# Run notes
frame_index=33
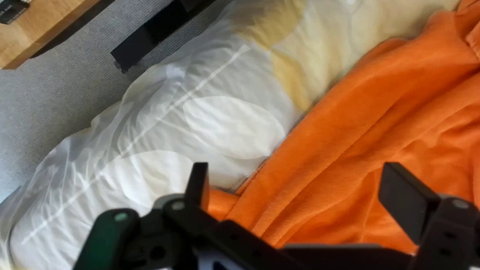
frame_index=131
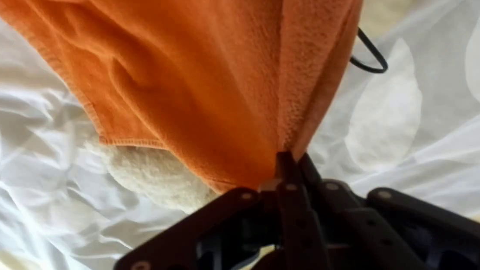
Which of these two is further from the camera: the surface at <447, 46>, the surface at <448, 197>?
surface at <448, 197>
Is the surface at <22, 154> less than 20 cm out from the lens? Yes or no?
no
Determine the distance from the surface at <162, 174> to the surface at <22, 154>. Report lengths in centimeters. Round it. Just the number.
17
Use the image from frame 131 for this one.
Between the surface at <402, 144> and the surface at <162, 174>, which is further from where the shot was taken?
surface at <402, 144>
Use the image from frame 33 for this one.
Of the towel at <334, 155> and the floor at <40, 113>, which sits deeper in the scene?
floor
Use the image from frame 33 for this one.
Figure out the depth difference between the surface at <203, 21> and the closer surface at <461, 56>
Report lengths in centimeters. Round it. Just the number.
60
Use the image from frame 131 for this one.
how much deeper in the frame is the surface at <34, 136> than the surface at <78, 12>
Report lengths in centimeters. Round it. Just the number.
12
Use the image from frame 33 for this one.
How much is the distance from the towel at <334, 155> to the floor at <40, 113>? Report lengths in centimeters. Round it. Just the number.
109
